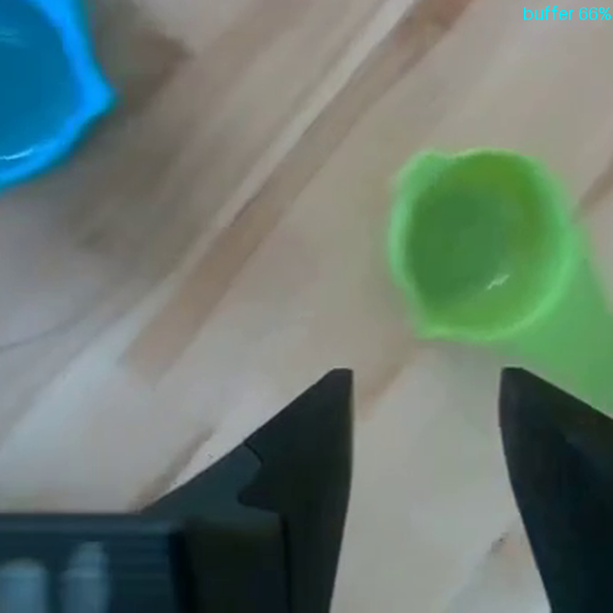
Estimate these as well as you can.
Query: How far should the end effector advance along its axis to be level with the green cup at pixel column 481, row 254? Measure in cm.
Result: 11.9 cm forward.
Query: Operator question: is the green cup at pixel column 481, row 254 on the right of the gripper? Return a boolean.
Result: true
